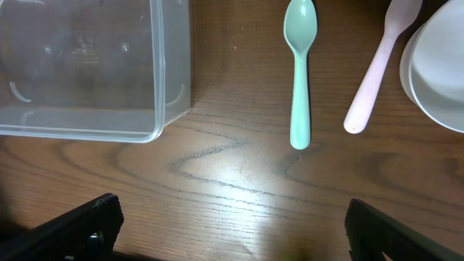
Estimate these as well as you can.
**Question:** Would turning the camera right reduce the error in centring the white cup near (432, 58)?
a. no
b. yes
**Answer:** b.

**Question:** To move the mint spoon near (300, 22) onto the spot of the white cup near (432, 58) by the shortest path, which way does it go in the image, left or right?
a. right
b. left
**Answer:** a.

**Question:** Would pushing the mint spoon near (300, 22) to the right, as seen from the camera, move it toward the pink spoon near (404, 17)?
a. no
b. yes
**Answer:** b.

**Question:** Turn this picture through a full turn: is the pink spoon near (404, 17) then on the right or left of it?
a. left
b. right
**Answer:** b.

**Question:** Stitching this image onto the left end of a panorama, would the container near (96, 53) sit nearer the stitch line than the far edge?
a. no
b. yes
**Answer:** a.

